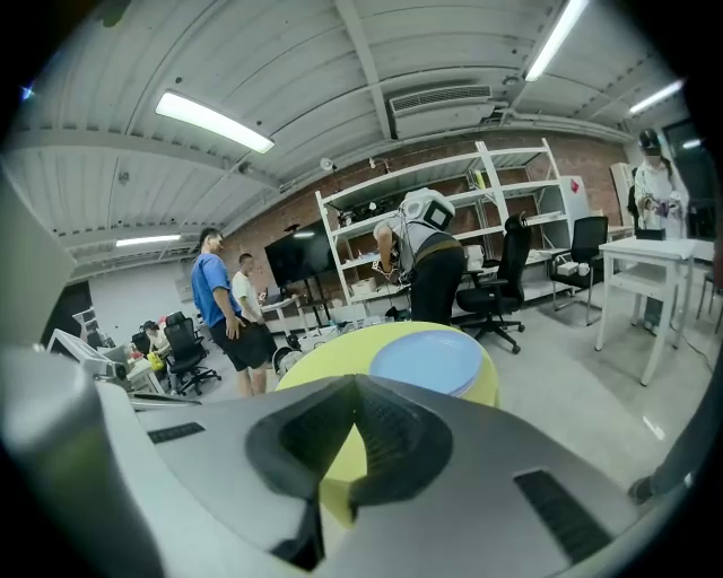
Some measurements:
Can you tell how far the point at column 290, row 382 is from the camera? The depth is 18.2 inches.
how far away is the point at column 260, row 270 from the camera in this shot Depth: 122.8 inches.
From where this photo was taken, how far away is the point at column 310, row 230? Approximately 85.7 inches.
